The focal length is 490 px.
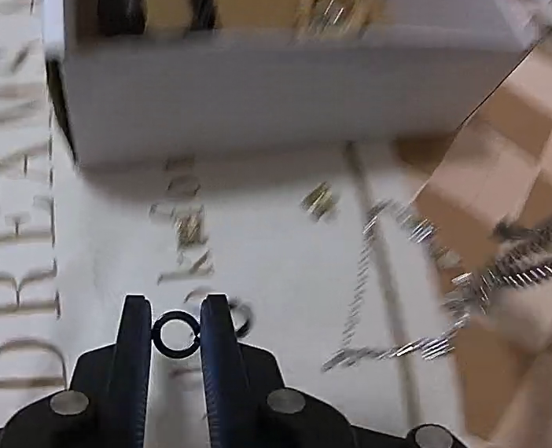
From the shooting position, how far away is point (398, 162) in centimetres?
21.3

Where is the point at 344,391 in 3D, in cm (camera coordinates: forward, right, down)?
(16.9, 2.7, 6.1)

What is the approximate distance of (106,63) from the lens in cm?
11.6

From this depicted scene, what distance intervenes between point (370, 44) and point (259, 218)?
7.7 centimetres

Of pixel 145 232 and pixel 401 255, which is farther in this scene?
pixel 401 255

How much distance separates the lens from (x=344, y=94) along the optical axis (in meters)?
0.167

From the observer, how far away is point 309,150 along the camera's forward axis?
0.661ft

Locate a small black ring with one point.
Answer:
(174, 336)

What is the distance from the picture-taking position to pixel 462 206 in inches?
8.45

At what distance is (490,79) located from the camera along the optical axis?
0.604ft

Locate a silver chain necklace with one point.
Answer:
[419,287]

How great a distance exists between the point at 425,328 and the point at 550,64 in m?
0.219

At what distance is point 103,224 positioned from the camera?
16.6 centimetres

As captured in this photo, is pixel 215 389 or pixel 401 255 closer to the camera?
pixel 215 389

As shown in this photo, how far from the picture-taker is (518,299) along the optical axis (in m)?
0.206

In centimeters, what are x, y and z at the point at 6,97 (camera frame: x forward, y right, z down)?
(17.2, -11.0, -5.2)

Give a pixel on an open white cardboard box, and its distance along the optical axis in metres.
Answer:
(247, 105), 0.157 metres

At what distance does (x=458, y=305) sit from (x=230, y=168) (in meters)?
0.112

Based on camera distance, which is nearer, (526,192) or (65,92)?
(65,92)

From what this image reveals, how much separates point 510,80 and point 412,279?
154mm
